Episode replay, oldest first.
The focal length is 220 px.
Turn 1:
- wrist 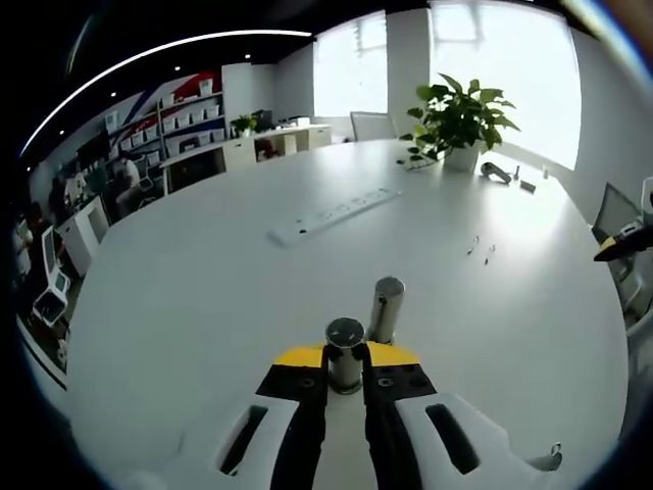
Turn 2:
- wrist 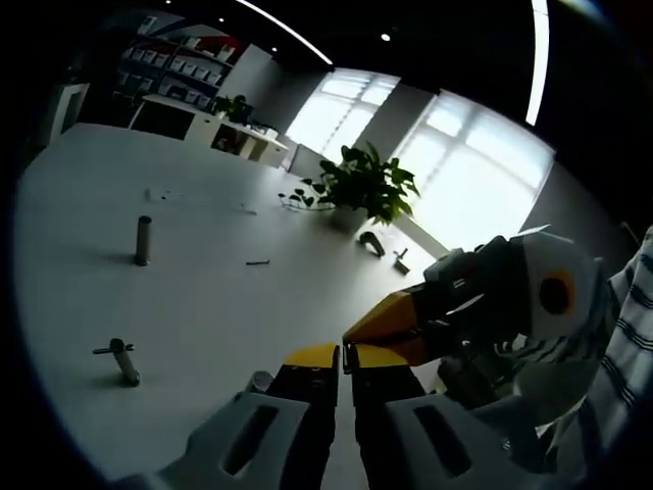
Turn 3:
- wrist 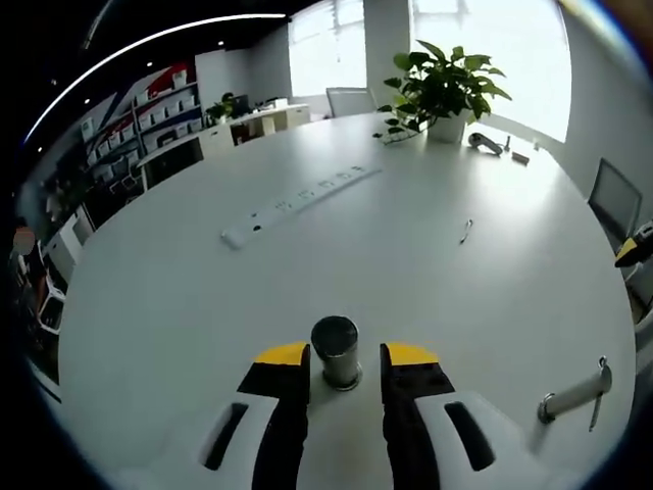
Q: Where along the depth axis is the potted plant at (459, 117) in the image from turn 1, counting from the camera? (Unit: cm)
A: Roughly 53.6 centimetres.
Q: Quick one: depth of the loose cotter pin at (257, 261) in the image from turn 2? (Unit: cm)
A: It's roughly 37.5 centimetres from the lens.
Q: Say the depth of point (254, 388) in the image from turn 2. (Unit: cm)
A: About 13.4 centimetres from the camera.
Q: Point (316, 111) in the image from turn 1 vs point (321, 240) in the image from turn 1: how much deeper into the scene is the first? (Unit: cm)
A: Around 311.9 centimetres deeper.
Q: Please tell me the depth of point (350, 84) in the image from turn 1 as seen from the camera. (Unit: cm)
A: I'd say 266.7 centimetres.
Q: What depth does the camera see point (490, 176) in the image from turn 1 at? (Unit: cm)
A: Around 65.4 centimetres.
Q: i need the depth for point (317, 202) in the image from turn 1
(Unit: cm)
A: I'd say 41.1 centimetres.
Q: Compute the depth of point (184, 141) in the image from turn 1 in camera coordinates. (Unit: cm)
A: Close to 310.6 centimetres.
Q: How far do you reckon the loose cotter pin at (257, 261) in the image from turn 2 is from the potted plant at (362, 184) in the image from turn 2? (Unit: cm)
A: About 54.0 centimetres.
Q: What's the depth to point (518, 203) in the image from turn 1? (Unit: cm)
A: Somewhere near 44.4 centimetres.
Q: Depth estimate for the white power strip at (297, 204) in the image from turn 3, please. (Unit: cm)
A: Close to 29.5 centimetres.
